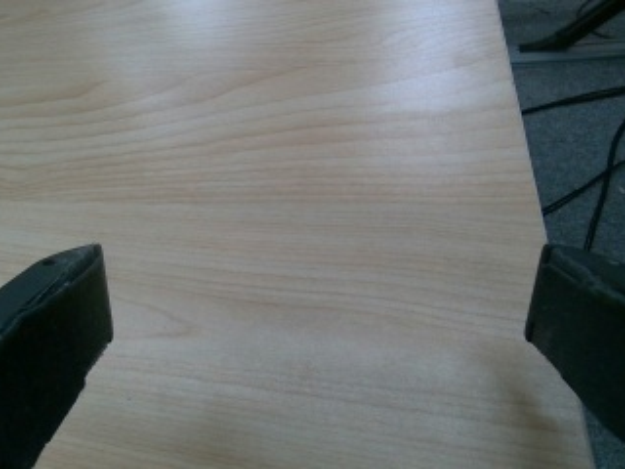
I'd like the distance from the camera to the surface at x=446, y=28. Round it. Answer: 20cm.
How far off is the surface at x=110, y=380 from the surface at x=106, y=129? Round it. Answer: 12cm.
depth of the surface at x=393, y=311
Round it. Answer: 12cm.
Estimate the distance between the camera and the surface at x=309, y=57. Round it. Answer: 21cm.
